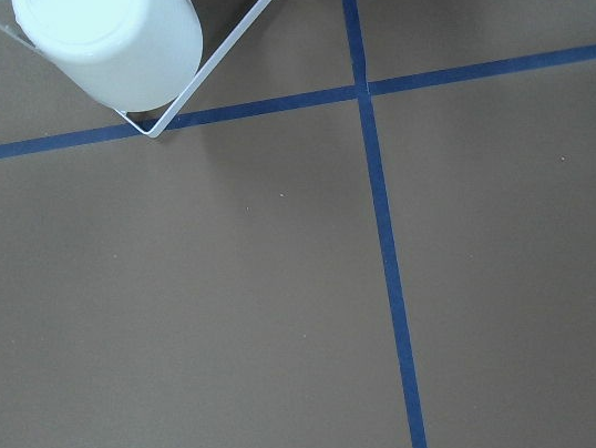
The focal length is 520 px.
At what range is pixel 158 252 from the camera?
36.6 centimetres

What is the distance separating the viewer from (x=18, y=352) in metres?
0.370

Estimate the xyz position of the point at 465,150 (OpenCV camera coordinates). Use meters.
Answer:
(0.115, -0.051, 0.356)

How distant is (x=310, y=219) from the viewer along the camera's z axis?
1.183 ft

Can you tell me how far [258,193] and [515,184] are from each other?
176mm

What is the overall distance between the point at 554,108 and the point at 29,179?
14.69 inches

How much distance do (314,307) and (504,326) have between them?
0.130 metres

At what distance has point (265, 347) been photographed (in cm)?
36.1

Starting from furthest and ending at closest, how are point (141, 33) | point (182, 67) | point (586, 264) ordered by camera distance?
point (586, 264), point (182, 67), point (141, 33)

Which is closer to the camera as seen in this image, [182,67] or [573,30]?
[182,67]

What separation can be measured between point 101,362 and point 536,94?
357 mm

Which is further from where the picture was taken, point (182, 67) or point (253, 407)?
point (253, 407)

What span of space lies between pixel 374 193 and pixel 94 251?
0.668 feet

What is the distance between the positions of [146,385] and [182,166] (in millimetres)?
157

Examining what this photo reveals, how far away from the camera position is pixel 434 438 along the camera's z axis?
355mm

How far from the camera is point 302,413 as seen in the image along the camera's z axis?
360mm

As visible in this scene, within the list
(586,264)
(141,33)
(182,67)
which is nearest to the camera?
(141,33)

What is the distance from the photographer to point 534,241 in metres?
0.353

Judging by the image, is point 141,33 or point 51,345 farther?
point 51,345

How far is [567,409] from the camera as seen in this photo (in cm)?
35.1

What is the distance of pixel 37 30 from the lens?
0.205m

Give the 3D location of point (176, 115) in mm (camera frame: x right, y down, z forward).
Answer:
(-87, -77, 366)

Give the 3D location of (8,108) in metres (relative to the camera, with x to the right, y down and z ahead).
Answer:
(-0.212, -0.085, 0.372)
